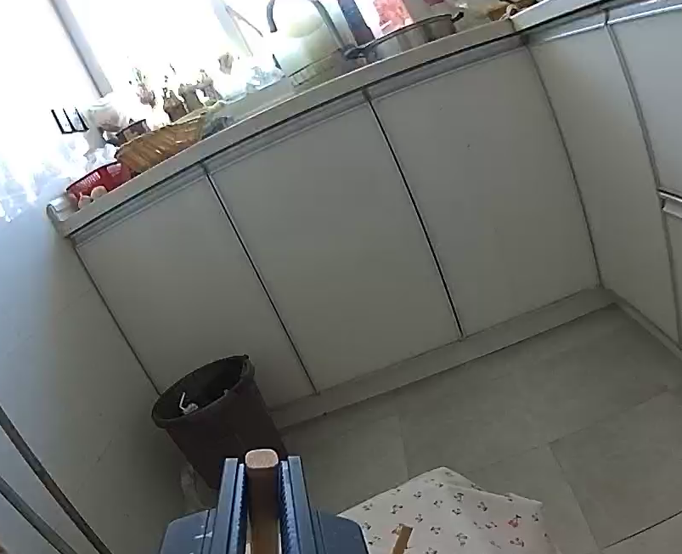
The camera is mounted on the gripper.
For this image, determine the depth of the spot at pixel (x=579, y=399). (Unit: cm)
Looks like 104.6 cm.
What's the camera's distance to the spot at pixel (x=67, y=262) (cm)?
Estimated at 117.1 cm.
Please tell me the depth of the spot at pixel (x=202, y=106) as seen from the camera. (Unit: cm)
Close to 168.5 cm.
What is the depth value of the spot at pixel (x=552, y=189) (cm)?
Estimated at 119.1 cm.
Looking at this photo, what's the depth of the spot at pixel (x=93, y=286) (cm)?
The camera is 124.6 cm from the spot at pixel (x=93, y=286).
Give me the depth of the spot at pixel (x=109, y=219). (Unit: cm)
119.8 cm or so.
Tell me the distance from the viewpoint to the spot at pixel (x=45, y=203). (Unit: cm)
Roughly 116.4 cm from the viewpoint.
